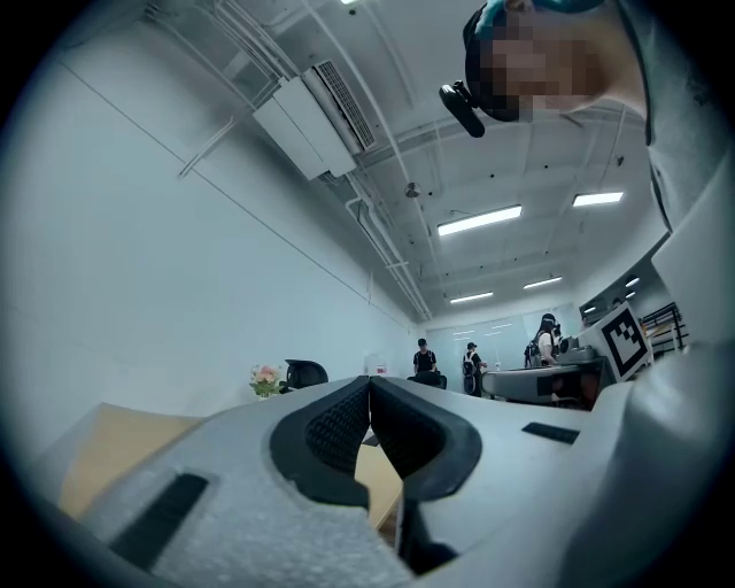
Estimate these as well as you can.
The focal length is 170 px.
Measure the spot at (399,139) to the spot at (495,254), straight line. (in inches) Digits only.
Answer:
157.8
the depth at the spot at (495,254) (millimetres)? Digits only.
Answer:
3977
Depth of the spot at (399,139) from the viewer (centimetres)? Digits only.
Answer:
151.6
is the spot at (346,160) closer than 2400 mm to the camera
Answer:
yes
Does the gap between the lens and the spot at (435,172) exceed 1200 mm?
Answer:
yes
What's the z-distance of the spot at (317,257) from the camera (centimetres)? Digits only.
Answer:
183.7
